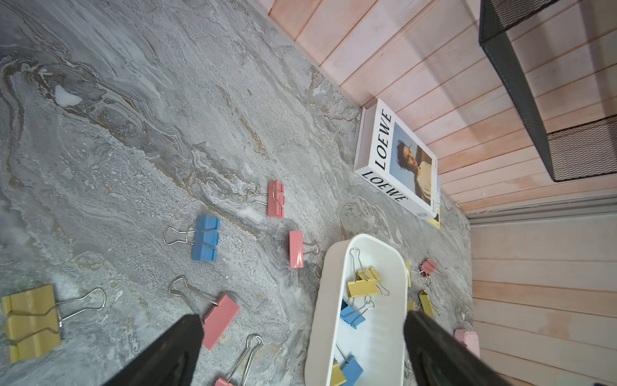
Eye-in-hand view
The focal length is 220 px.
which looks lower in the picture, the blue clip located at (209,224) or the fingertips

the fingertips

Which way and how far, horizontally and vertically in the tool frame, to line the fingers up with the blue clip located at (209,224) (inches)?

left 4.5 inches and down 2.2 inches

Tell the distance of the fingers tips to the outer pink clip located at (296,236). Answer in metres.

about 0.226 metres

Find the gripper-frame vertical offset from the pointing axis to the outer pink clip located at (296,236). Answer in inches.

down 4.1 inches

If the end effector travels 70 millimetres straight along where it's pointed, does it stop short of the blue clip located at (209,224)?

yes

